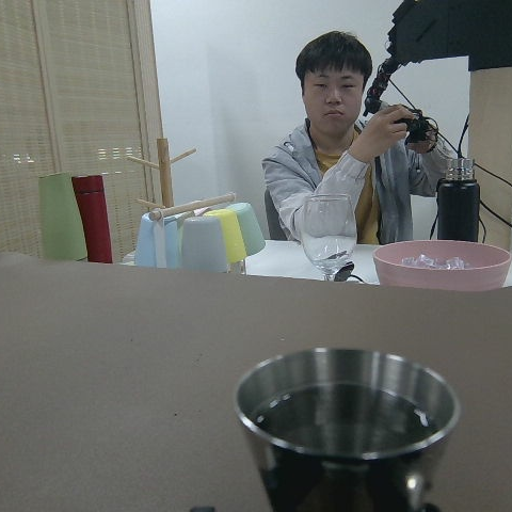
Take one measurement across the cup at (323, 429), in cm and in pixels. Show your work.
Actual size ≈ 4.1 cm
Endpoints: (244, 429), (451, 429)
Size in pixels = 451 − 244 = 207 px
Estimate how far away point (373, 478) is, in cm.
8.8
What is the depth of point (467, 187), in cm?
86.8
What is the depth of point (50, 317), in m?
0.519
